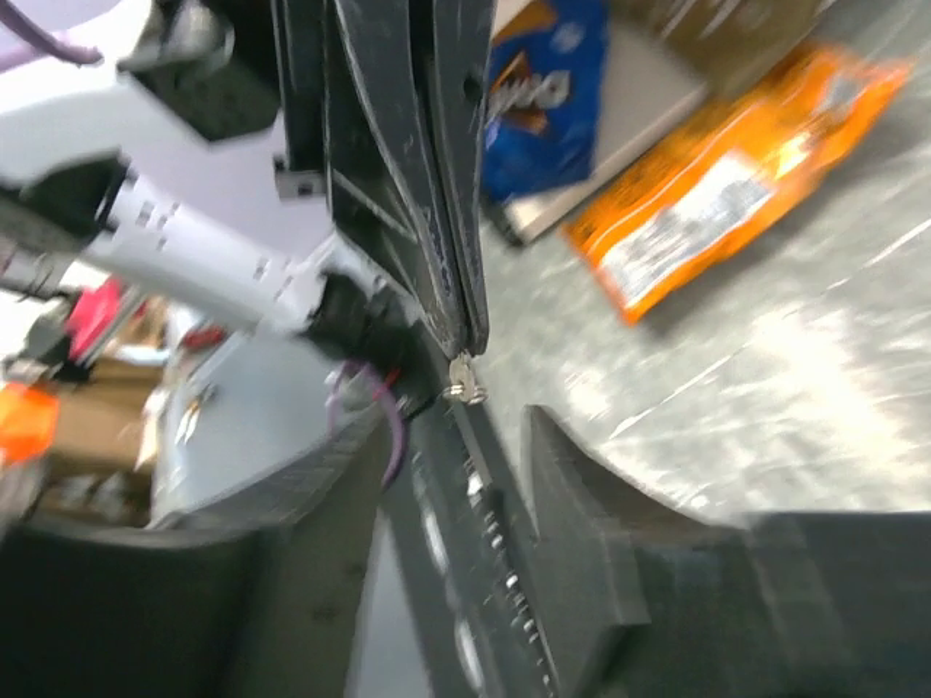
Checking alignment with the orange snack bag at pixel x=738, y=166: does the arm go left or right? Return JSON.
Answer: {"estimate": "right"}
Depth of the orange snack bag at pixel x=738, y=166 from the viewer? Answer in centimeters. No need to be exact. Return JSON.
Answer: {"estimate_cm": 47}
